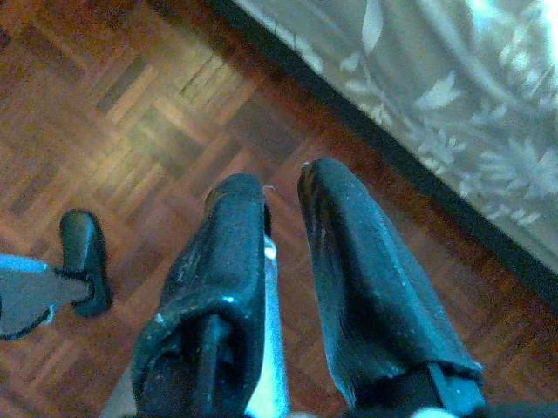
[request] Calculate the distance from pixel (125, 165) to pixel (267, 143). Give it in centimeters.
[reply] around 27.4 centimeters
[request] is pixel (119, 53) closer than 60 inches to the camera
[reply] yes
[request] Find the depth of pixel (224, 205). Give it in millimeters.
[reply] around 71 millimeters
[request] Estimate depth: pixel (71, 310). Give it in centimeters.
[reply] around 68.5 centimeters
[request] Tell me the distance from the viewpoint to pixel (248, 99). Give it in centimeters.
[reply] around 65.4 centimeters
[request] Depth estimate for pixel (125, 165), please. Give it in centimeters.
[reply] around 66.6 centimeters
